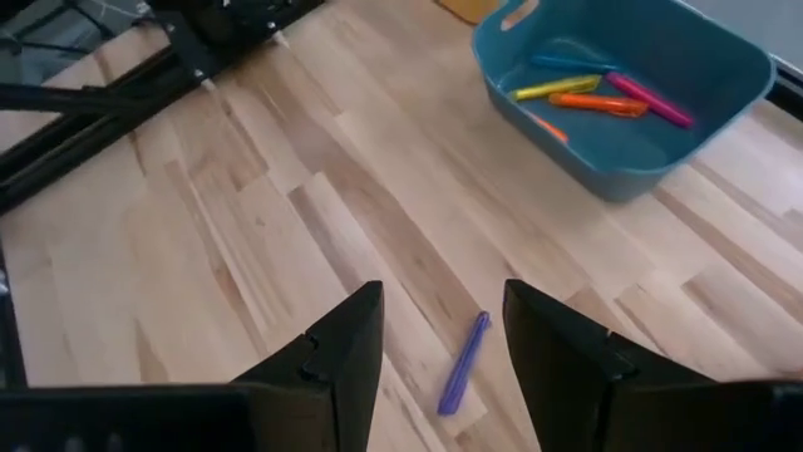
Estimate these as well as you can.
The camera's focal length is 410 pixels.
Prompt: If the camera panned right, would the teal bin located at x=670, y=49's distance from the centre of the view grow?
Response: no

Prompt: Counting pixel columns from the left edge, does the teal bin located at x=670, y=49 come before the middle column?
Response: no

